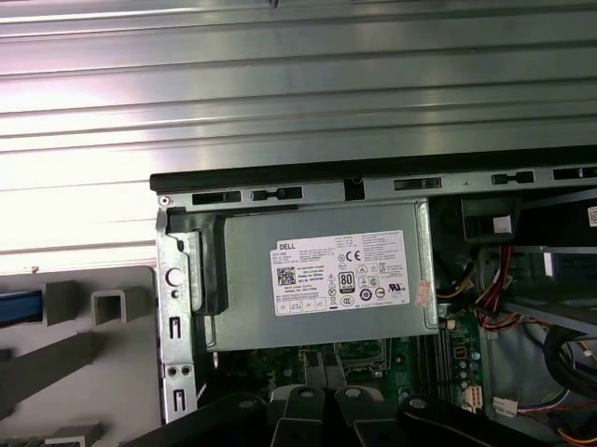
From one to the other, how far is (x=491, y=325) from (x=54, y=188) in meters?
0.444

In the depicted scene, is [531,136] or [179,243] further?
[531,136]

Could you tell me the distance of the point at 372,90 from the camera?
0.380m

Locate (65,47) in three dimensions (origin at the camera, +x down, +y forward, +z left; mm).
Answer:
(-188, 377, 240)

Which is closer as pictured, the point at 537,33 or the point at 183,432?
the point at 183,432

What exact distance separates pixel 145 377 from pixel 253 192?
25.8 cm

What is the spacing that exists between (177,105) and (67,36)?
5.37 inches

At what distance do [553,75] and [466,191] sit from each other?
0.942 ft

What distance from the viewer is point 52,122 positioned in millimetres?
373

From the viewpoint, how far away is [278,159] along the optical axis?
1.228 ft

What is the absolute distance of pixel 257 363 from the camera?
345mm

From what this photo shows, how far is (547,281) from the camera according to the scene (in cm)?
35.7

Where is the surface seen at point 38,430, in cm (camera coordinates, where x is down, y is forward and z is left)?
(19.4, 35.0, 24.9)

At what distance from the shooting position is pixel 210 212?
8.04 inches

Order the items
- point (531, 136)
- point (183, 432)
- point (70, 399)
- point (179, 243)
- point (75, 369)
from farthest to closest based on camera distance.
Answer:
point (531, 136) → point (70, 399) → point (75, 369) → point (179, 243) → point (183, 432)

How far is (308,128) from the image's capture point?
1.237ft

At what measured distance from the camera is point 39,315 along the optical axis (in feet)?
1.046

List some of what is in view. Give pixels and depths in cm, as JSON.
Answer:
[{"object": "blue strip", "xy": [18, 307], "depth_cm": 29.6}, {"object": "grey holder", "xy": [122, 373], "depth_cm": 35.6}]
